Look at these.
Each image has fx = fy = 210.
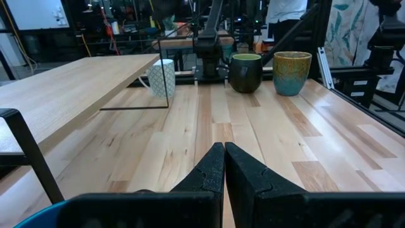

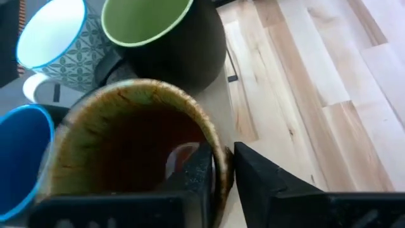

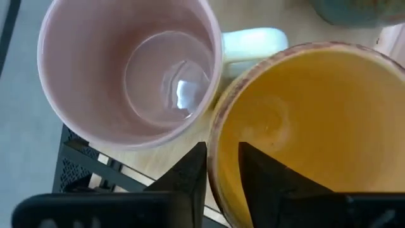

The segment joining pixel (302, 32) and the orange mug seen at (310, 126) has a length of 93 mm.
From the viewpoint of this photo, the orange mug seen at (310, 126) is 145 mm away.
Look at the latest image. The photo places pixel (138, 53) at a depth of 171 mm.
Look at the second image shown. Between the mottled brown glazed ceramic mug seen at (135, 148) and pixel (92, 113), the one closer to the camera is pixel (92, 113).
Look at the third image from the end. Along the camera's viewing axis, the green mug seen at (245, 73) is 620 mm out.
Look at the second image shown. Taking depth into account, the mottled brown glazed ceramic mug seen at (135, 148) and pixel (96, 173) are 34 mm apart.
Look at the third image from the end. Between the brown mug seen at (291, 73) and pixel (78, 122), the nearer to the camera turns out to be pixel (78, 122).
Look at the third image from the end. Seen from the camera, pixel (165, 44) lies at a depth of 2055 mm.
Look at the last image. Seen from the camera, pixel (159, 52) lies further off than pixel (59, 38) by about 58 mm.
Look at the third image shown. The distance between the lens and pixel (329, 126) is 134 mm.
